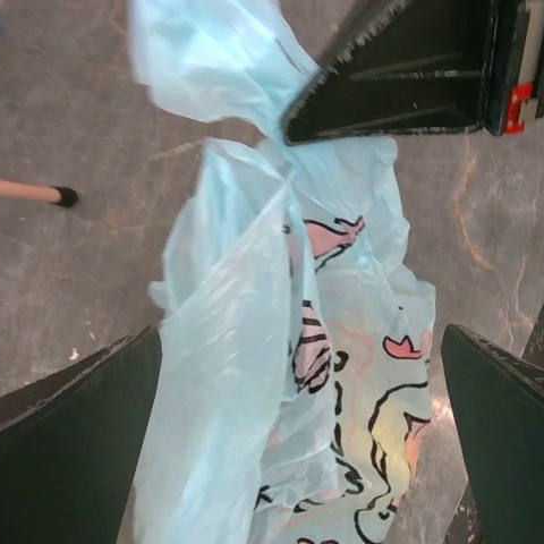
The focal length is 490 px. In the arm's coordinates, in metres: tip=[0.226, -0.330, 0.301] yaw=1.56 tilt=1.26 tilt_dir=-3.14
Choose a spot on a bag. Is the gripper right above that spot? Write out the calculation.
Bag: pixel (264, 297)
Going straight down, the gripper lands at: (308, 381)
Offset right in the image: about -0.015 m
Offset up in the image: about 0.024 m
Image right, in the arm's axes = (cos(yaw), sin(yaw)) = (cos(1.56), sin(1.56)) = (0.011, 1.000)
Image up, in the arm's axes = (-sin(yaw), cos(yaw)) = (-1.000, 0.011)
Move = offset right * image right + offset up * image up = -0.015 * (0.011, 1.000) + 0.024 * (-1.000, 0.011) = (-0.024, -0.015) m
New position = tip + move = (0.226, -0.330) + (-0.024, -0.015) = (0.202, -0.345) m
Distance to move = sqrt((-0.024)^2 + (-0.015)^2) = 0.028 m
Lined up (within 0.02 m)? 0.028 >= 0.02, so no
